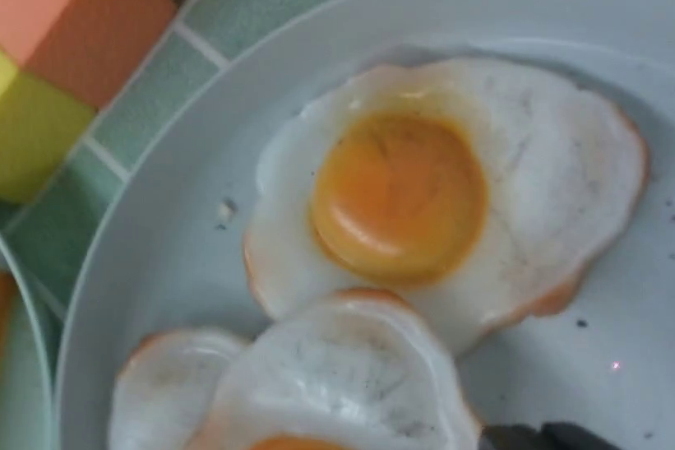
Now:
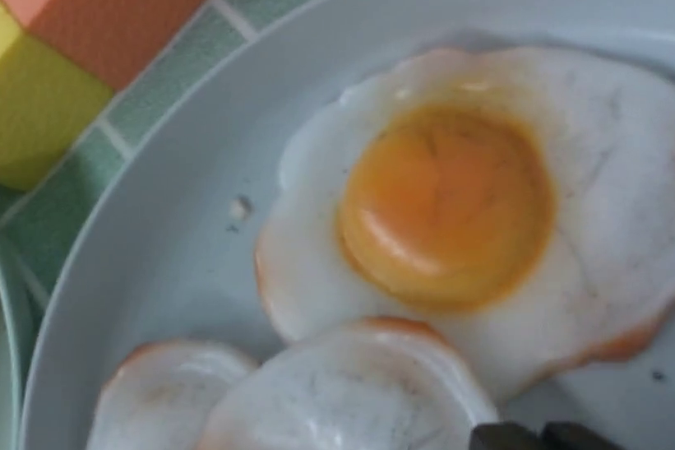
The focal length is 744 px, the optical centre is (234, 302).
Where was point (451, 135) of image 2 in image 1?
[398, 137]
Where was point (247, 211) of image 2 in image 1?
[232, 212]
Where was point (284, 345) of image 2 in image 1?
[272, 321]
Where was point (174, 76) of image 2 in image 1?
[153, 96]
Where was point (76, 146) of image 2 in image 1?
[67, 161]
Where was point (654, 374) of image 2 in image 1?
[579, 322]
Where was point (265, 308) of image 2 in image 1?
[252, 293]
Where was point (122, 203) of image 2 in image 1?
[120, 213]
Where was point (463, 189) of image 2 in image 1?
[411, 182]
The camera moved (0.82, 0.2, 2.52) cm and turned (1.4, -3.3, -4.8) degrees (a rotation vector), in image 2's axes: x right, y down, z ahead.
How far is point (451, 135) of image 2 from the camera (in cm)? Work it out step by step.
Same point in image 1: (398, 137)
Lens distortion: small
Corrected for the turn = (398, 137) rotated by (-1.4, 3.3, 4.8) degrees = (455, 170)
Disparity in y = 170 - 135 = 35 px
Pixels from centre = 170 - 302 = -132 px
Depth = (focal length × move down - pixels from centre × move ahead) / disparity = (744 × 0.2 - (-132) × 2.52) / 35 = (148.8 - (-332.64)) / 35 = 481.44 / 35 = 13.8 cm
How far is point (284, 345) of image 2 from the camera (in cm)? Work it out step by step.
Same point in image 1: (272, 321)
Lens distortion: small
Corrected for the turn = (272, 321) rotated by (-1.4, 3.3, 4.8) degrees = (313, 344)
Disparity in x = 313 - 284 = 29 px
Pixels from centre = 313 - 234 = 79 px
Depth = (focal length × move right - pixels from centre × move ahead) / disparity = (744 × 0.82 - 79 × 2.52) / 29 = (610.08 - 199.08) / 29 = 411 / 29 = 14.2 cm
